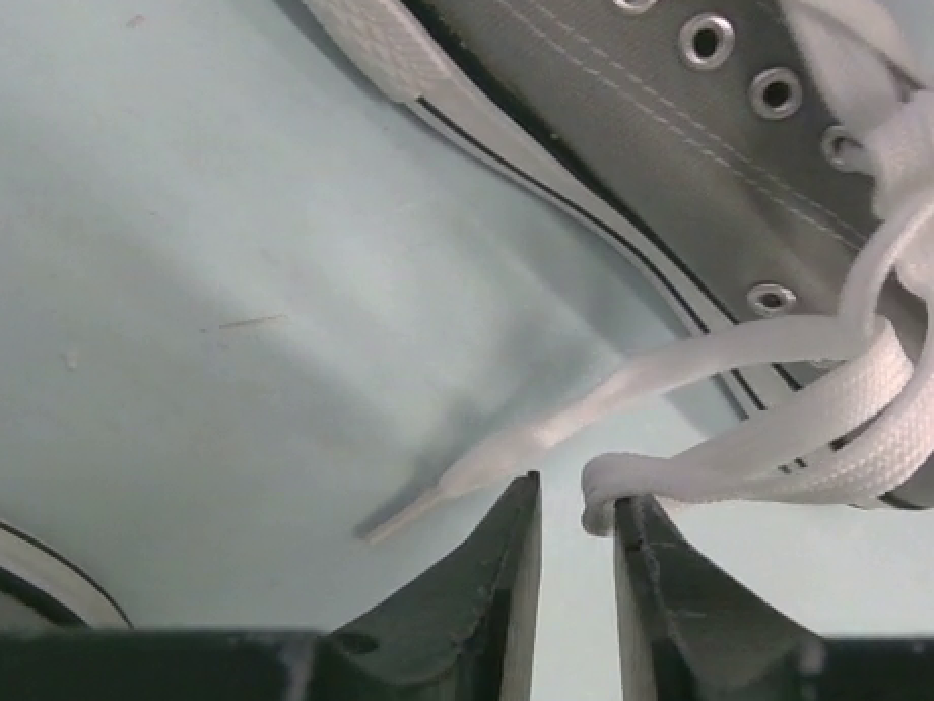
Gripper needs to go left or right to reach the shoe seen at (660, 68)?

right

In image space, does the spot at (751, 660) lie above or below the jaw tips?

below

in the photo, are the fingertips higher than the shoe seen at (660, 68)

no

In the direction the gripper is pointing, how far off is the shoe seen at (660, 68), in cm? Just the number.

4.9

